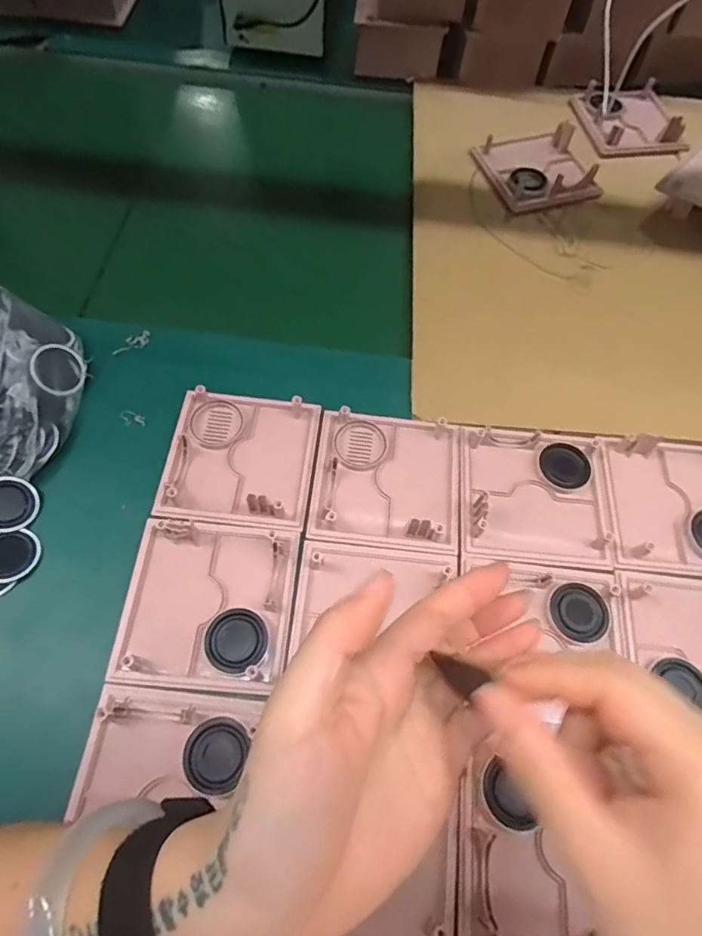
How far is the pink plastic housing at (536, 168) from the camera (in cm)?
56.7
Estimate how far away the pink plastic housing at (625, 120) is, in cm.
60.8
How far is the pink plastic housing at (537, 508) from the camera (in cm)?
39.0
